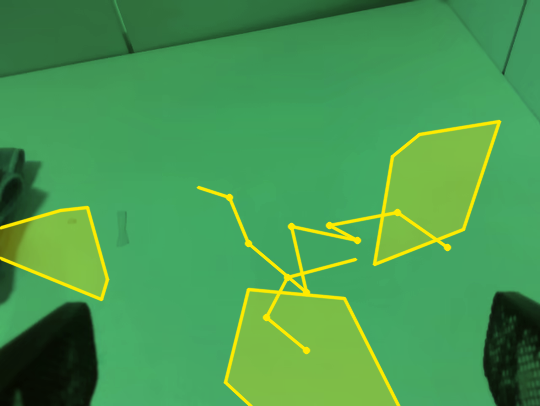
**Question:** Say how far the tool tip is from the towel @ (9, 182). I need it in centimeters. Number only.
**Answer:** 44.9

